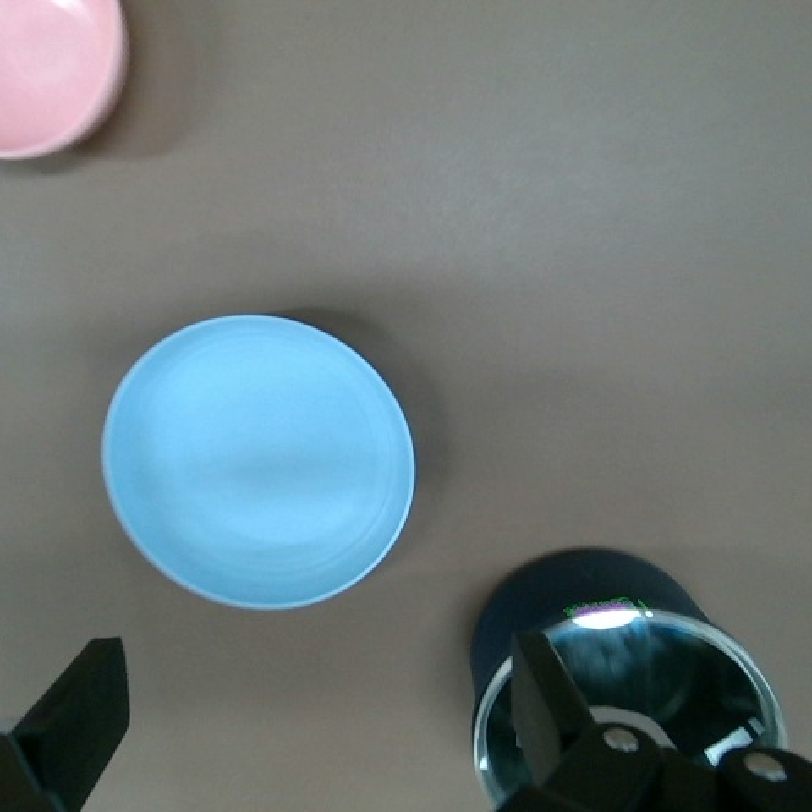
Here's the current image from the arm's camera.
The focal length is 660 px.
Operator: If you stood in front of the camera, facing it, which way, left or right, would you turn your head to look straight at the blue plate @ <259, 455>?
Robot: Right
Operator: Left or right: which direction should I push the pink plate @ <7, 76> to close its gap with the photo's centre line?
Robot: Right
